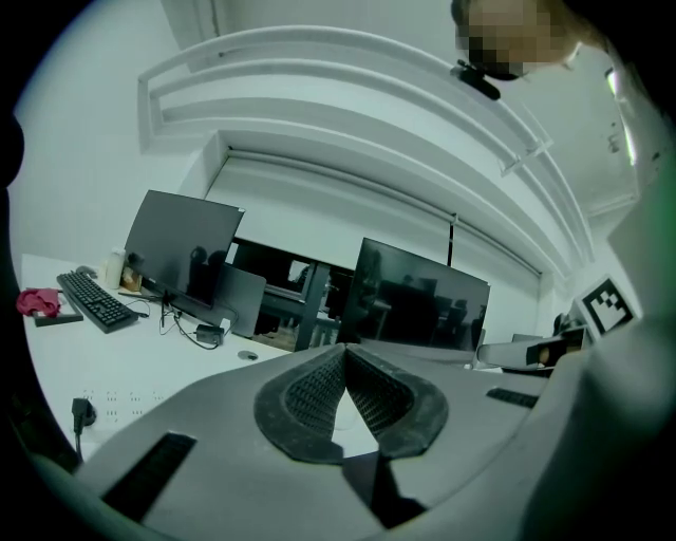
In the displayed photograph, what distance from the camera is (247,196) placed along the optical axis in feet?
2.77

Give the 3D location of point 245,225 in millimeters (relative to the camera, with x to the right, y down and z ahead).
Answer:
(-544, -251, 827)

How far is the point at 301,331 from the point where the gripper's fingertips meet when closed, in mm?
829

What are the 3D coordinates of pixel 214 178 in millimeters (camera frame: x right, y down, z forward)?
(-838, -612, 821)

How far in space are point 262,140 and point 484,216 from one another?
61.99 inches

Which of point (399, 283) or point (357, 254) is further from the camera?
point (357, 254)

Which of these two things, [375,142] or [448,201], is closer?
[375,142]

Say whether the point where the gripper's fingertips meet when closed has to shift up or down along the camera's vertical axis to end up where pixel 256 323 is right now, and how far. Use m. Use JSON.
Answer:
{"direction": "down", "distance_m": 0.149}

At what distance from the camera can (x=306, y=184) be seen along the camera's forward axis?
902 millimetres

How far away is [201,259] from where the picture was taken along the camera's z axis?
432 millimetres

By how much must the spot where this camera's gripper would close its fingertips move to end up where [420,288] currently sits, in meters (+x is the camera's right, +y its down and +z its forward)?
(0.259, 0.013, 0.379)

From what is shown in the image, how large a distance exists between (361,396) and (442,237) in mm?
1198

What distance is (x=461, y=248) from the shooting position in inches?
40.13

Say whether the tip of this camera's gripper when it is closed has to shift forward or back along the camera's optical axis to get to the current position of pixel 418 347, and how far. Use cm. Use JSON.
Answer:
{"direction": "forward", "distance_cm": 36.6}

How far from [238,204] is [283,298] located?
0.64 m

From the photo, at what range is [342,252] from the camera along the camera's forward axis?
35.05 inches

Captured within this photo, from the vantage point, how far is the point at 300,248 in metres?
0.86

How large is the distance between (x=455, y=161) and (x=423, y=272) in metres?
0.87

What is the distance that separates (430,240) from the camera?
98.2 cm

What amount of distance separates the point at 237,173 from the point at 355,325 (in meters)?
1.14

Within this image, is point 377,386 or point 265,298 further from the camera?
point 265,298

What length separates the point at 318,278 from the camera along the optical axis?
890 millimetres

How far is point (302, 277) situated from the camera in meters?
0.91

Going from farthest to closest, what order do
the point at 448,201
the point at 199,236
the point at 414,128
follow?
the point at 448,201, the point at 414,128, the point at 199,236

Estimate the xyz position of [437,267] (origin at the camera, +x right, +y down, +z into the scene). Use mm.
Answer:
(342, -4, 504)

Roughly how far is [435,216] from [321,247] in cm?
84.2

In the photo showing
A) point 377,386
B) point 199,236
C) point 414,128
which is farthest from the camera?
point 414,128
